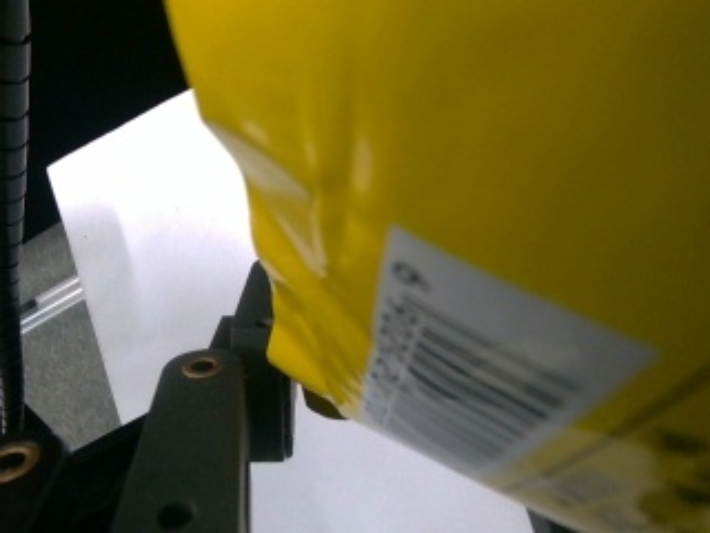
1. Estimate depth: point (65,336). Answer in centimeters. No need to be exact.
111
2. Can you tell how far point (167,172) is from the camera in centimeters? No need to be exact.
33
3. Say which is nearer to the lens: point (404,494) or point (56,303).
point (404,494)
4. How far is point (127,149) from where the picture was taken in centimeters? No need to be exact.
35
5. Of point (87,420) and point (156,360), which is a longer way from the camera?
point (87,420)
